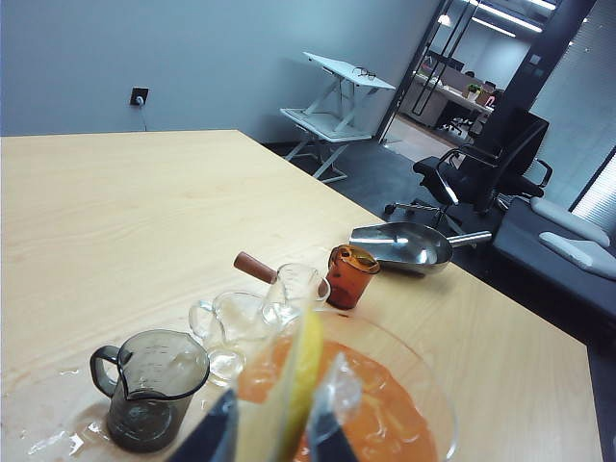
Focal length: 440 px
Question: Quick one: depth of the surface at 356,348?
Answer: About 1.5 ft.

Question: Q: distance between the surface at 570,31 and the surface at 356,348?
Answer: I get 13.8 ft.

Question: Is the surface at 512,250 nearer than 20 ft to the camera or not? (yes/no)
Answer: Yes

